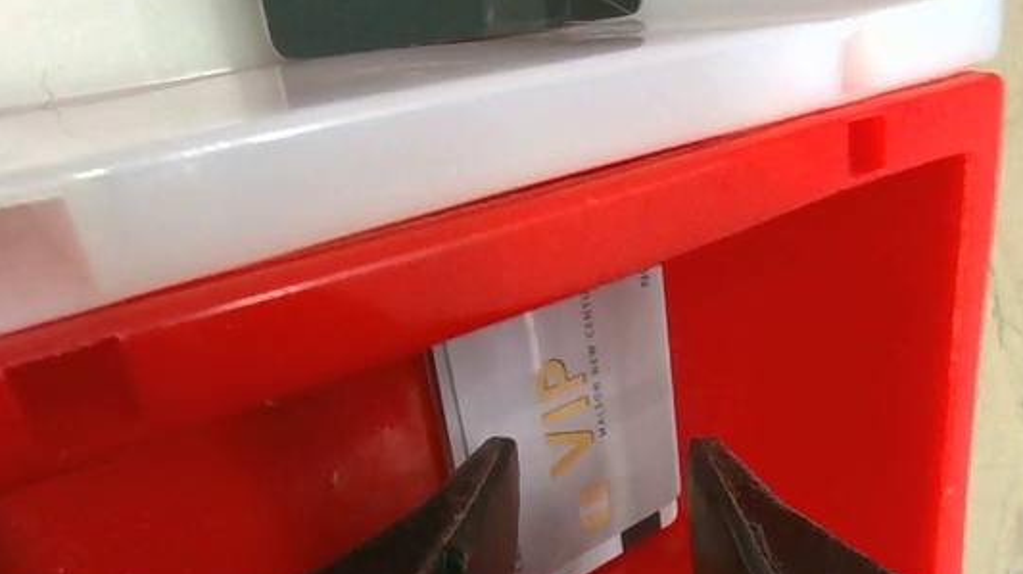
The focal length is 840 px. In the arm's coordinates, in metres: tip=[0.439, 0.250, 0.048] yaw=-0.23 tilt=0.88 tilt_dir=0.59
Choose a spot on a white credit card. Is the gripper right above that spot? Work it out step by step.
White credit card: at (551, 381)
Spot straight below the gripper: (522, 414)
Gap right in the picture ≈ 0.008 m
Gap up in the picture ≈ 0.005 m
Picture right, in the arm's axes = (cos(yaw), sin(yaw)) = (cos(-0.23), sin(-0.23)) = (0.974, -0.228)
Picture up, in the arm's axes = (-sin(yaw), cos(yaw)) = (0.228, 0.974)
Move = gap right * picture right + gap up * picture up = 0.008 * (0.974, -0.228) + 0.005 * (0.228, 0.974) = (0.009, 0.003) m
Target = tip + move = (0.439, 0.250) + (0.009, 0.003) = (0.448, 0.253) m
Length of the move = sqrt(0.009^2 + 0.003^2) = 0.009 m
Lined up (within 0.02 m)? 0.009 < 0.02, so yes
